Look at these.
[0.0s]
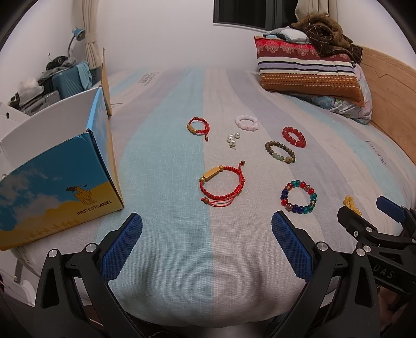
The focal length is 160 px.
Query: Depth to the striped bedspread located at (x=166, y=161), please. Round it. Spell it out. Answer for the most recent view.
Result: Twenty-five centimetres.
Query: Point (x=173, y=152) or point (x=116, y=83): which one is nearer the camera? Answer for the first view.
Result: Point (x=173, y=152).
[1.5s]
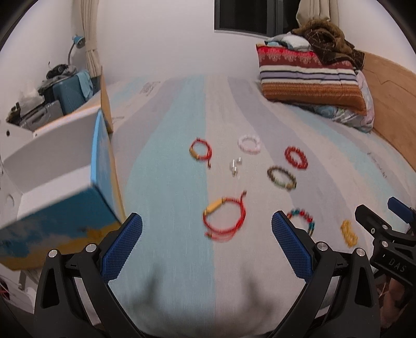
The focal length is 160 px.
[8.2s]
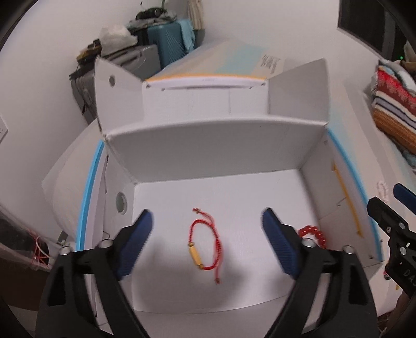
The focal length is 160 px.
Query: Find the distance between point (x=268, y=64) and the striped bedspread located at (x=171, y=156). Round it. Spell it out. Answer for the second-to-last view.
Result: Eighty-four centimetres.
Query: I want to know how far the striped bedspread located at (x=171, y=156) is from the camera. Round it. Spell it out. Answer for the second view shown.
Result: Thirty-four centimetres.
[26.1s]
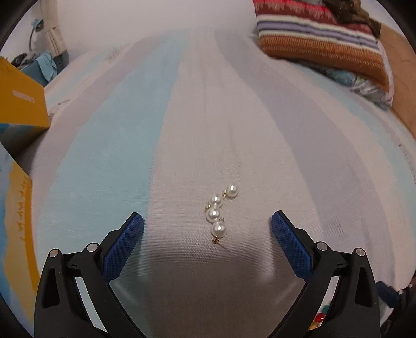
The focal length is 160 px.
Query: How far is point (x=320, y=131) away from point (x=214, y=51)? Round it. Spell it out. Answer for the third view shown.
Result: Ninety-one centimetres.
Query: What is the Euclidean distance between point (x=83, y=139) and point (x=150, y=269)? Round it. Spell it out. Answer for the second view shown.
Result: Twenty-nine centimetres.
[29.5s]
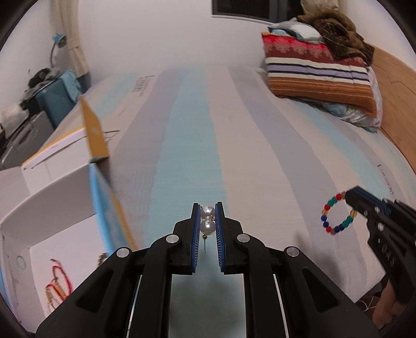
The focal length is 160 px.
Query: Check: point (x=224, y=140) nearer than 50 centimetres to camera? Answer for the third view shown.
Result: Yes.
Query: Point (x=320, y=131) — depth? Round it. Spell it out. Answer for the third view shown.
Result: Twenty-one centimetres.
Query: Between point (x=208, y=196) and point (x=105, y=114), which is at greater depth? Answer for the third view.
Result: Point (x=208, y=196).
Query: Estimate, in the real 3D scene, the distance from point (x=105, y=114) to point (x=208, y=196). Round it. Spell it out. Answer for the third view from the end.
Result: Twenty centimetres.
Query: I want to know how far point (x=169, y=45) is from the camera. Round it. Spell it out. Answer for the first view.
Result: Ninety-three centimetres.
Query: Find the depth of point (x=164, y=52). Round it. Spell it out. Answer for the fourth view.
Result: Forty-nine centimetres.
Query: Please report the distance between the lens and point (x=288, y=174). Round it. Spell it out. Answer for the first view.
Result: Twenty-four centimetres.
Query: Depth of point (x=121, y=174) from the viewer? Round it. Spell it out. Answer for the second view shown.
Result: Twenty-nine centimetres.
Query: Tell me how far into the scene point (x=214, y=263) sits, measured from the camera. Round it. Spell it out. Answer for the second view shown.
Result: Seventeen centimetres.
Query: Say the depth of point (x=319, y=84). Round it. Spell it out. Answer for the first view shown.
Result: Sixty-one centimetres.
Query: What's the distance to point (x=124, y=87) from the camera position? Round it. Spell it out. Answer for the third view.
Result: Twenty-four centimetres.
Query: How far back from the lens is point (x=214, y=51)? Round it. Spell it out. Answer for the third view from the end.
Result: Seventy-nine centimetres.
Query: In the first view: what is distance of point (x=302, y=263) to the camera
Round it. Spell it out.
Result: Six centimetres.
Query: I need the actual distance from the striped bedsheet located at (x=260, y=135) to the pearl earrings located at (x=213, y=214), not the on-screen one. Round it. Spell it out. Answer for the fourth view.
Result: Eleven centimetres.
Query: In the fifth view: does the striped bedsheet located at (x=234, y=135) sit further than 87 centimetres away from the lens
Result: No.
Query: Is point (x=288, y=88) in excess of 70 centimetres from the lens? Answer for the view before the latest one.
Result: No.
